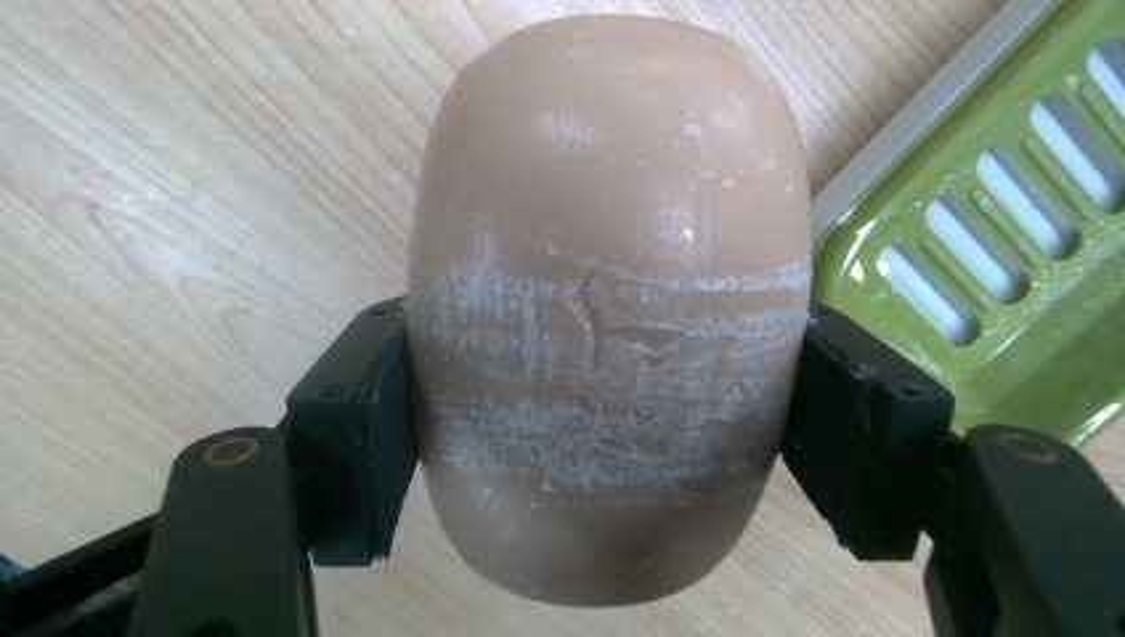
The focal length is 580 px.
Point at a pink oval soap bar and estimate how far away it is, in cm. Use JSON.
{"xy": [611, 237], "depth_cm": 6.9}
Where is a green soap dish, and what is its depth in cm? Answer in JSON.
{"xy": [969, 213], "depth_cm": 16.1}
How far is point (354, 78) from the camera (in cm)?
15.4
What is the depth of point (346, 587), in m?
0.207
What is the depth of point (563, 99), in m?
0.068
